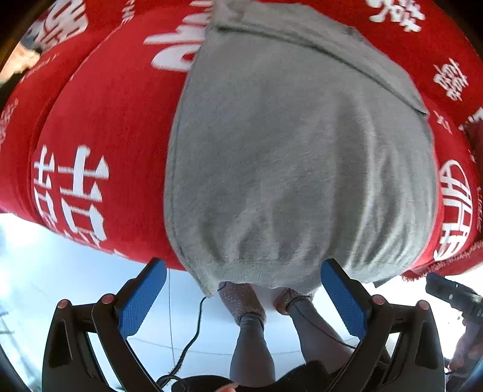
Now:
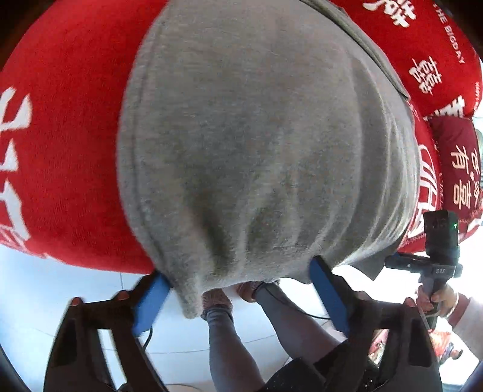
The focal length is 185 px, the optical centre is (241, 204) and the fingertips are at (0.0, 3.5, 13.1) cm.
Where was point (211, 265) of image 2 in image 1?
[214, 265]
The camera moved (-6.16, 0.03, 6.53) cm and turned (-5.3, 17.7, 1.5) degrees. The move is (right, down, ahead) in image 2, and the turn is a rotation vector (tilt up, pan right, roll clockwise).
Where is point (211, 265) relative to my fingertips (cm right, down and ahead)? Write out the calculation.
Match in image 1: (214, 265)
Lens distortion: small
Corrected for the turn = (214, 265) rotated by (5.3, -17.7, -1.5) degrees = (154, 253)
Parallax in x = 154 - 211 = -57 px
Pixels from centre = 154 - 241 = -87 px
Depth = (focal length × move right - pixels from centre × move ahead) / parallax = (185 × (-6.16) - (-87) × 6.53) / (-57) = (-1139.6 - (-568.11)) / (-57) = -571.49 / (-57) = 10.0 cm
Right of the camera ≈ -1.7 cm
Down from the camera ≈ 3.5 cm
Offset = (right, down, depth) - fingertips = (-1.7, 3.5, 10.0) - (0.0, 3.5, 13.1) = (-1.7, 0.0, -3.1) cm
Between the fingers? maybe
